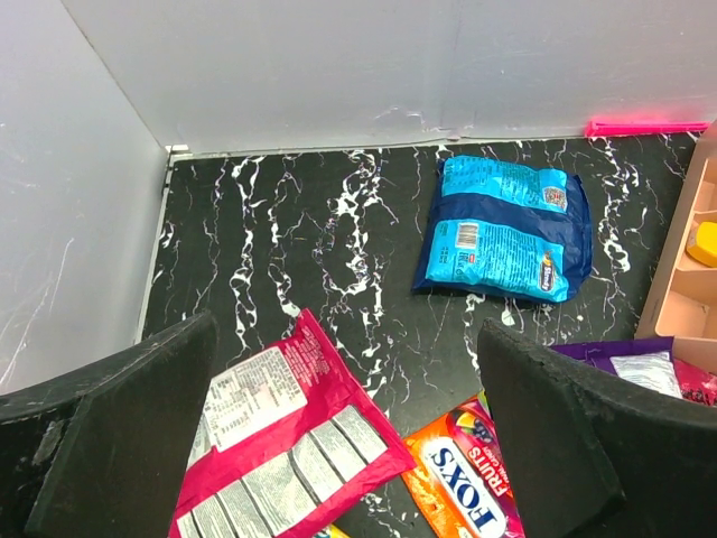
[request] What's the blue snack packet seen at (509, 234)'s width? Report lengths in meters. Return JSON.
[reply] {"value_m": 0.184}
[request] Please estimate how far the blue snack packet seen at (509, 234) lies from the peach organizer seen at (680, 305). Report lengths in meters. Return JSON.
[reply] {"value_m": 0.203}
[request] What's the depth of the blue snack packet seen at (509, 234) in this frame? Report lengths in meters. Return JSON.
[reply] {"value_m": 0.483}
